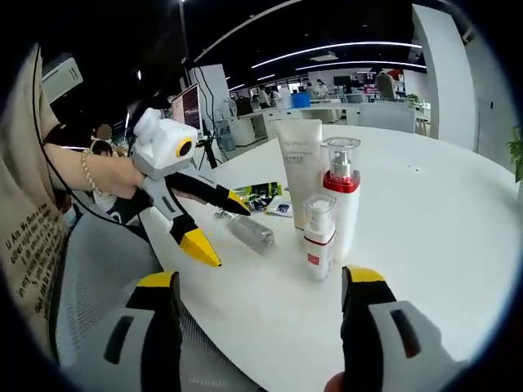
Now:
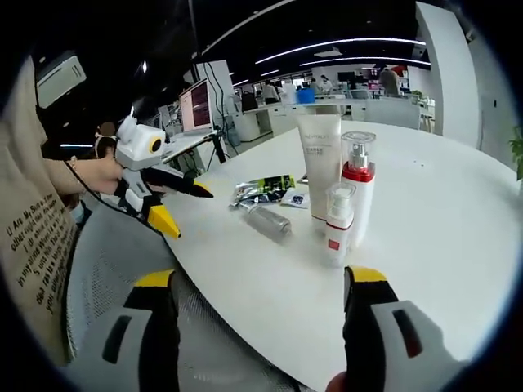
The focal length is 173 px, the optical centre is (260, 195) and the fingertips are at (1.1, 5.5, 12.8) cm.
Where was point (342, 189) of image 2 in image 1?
[321, 202]
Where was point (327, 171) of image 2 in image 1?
[308, 180]
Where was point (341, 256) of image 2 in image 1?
[322, 270]
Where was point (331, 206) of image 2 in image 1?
[309, 220]
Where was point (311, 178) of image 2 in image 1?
[292, 188]
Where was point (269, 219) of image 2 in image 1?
[251, 229]
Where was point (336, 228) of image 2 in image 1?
[315, 243]
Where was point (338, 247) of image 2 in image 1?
[318, 261]
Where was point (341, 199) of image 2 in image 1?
[319, 213]
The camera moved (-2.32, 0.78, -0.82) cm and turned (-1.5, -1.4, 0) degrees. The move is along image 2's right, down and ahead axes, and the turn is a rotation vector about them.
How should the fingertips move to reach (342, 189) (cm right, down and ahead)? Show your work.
In image 1: (321, 202)
Lens distortion: too large to triangulate
Estimated depth ≈ 16.1 cm
Right of the camera ≈ 8.4 cm
Down from the camera ≈ -0.5 cm
Offset = (right, down, depth) - fingertips = (8.4, -0.5, 16.1) - (1.1, 5.5, 12.8) = (7.3, -6.0, 3.3) cm
Between the fingers? no
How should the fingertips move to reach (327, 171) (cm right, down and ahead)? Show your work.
In image 1: (308, 180)
Lens distortion: too large to triangulate
Estimated depth ≈ 20.8 cm
Right of the camera ≈ 8.6 cm
Down from the camera ≈ -3.1 cm
Offset = (right, down, depth) - fingertips = (8.6, -3.1, 20.8) - (1.1, 5.5, 12.8) = (7.5, -8.6, 8.0) cm
Between the fingers? no
